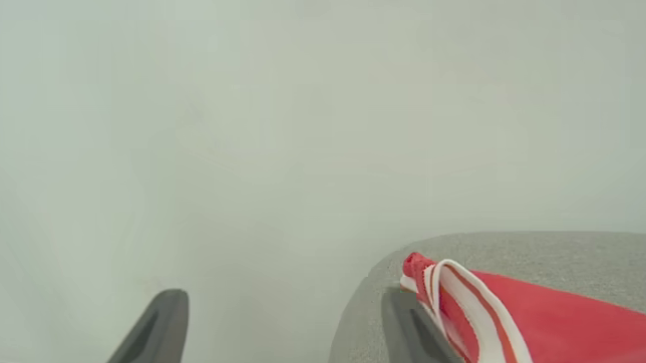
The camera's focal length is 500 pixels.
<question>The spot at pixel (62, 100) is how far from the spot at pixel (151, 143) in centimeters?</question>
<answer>9.3 cm</answer>
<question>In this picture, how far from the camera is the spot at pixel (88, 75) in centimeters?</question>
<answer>47.4 cm</answer>
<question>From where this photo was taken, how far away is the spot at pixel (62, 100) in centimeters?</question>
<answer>48.7 cm</answer>
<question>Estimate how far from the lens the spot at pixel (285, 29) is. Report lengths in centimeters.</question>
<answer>43.4 cm</answer>
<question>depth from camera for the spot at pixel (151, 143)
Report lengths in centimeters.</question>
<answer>49.0 cm</answer>
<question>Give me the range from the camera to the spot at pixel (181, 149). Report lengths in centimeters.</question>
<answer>48.8 cm</answer>
